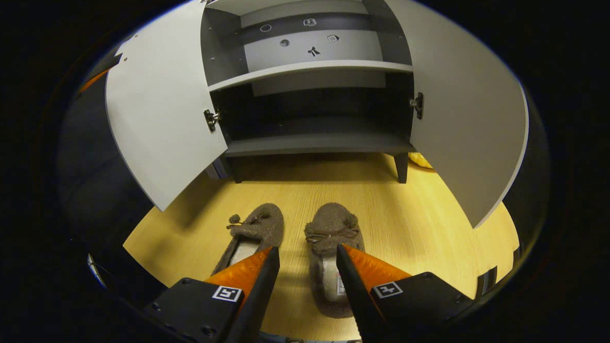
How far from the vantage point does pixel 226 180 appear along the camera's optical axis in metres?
0.486

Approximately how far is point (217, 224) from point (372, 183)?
0.388 m

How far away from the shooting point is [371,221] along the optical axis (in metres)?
0.283

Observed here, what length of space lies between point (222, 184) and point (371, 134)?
0.456m

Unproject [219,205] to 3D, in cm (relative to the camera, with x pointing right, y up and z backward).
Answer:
(-22.5, -10.1, -38.2)

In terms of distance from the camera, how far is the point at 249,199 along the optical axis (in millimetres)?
393

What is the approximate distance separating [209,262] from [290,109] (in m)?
0.606

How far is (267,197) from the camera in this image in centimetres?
39.0

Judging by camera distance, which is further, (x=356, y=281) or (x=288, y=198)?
(x=288, y=198)

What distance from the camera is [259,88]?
543 mm

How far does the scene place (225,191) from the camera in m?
0.432

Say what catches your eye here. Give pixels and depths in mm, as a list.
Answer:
- floor [425, 229]: 235 mm

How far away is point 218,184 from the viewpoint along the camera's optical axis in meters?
0.473

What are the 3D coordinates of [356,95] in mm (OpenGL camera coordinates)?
(186, 314, -516)

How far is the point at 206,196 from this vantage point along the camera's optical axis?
425mm

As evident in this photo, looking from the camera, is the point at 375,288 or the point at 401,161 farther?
the point at 401,161

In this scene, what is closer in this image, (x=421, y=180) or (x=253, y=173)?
(x=421, y=180)

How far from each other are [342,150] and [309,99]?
346mm
